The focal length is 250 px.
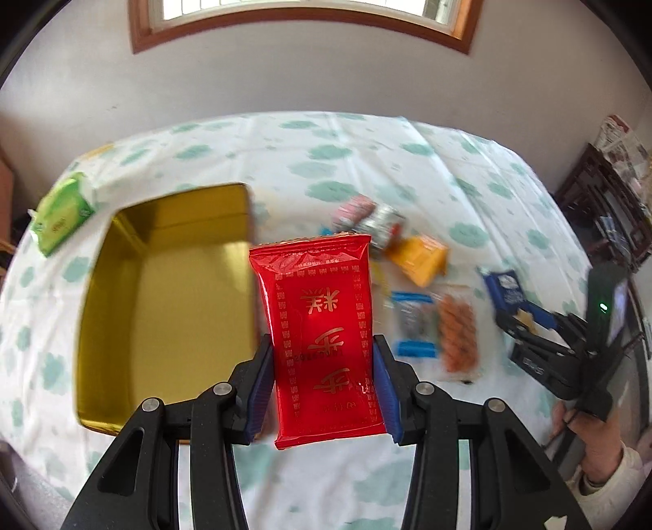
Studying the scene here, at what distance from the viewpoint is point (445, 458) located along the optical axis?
45 mm

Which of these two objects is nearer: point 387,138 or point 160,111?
point 387,138

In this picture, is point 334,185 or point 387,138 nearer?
point 334,185

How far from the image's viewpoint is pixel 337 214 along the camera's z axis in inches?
9.88

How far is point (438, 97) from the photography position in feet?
3.01

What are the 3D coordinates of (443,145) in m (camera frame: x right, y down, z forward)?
(0.252, -0.277, 0.434)

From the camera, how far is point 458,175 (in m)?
0.37

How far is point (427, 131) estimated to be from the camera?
464 mm

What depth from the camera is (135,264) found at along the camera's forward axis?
23.2cm

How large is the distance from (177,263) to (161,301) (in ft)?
0.15

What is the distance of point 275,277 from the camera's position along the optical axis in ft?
0.36

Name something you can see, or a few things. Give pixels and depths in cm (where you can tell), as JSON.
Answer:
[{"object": "cracker pack", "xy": [505, 285], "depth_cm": 23.8}, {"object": "red snack packet", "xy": [321, 326], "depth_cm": 10.9}, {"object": "open gold toffee tin", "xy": [171, 309], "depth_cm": 21.2}, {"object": "green tissue pack", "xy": [61, 212]}]

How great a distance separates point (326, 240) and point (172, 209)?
0.22 metres

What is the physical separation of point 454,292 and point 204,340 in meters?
0.26

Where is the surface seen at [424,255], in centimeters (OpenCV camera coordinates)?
(9.8, -2.1, 23.2)

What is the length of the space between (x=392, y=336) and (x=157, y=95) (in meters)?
1.33

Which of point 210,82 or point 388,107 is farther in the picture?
point 388,107

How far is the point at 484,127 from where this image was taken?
1032 millimetres
